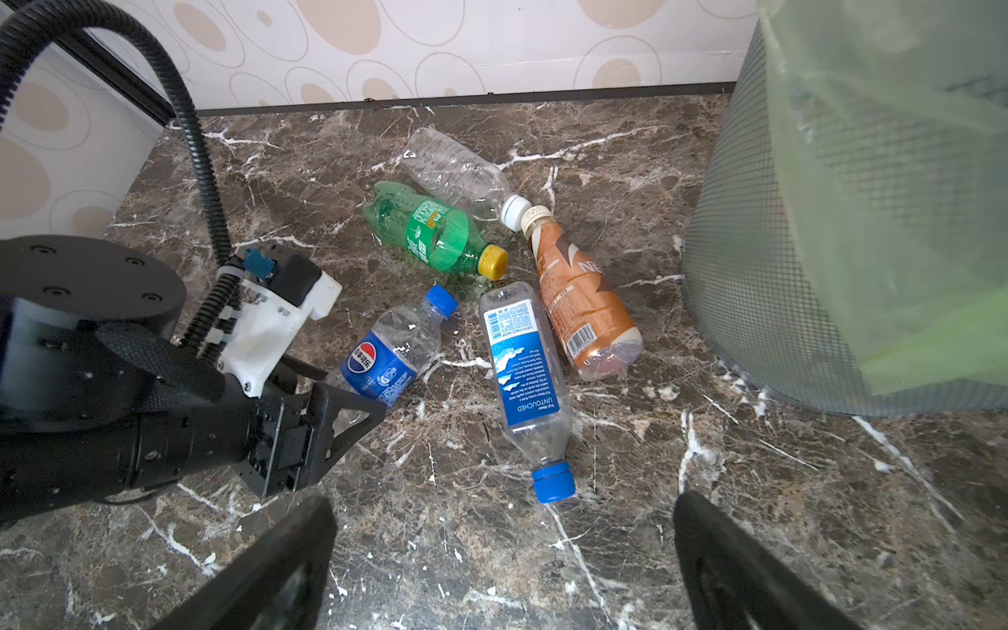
**Question:** Compared with the green bottle at [411, 219], is the blue cap at [554, 480] down or up in the picture?
**Answer:** down

**Question:** Toward the blue-capped bottle at [533, 397], does the green bottle at [411, 219] need to move up or down in the image?
**Answer:** down

**Question:** Does the green bottle at [411, 219] measure over 100 mm across? True or false?
**Answer:** False

**Question:** Does the blue-capped bottle at [533, 397] have a width smaller than 34 mm? True or false?
**Answer:** False

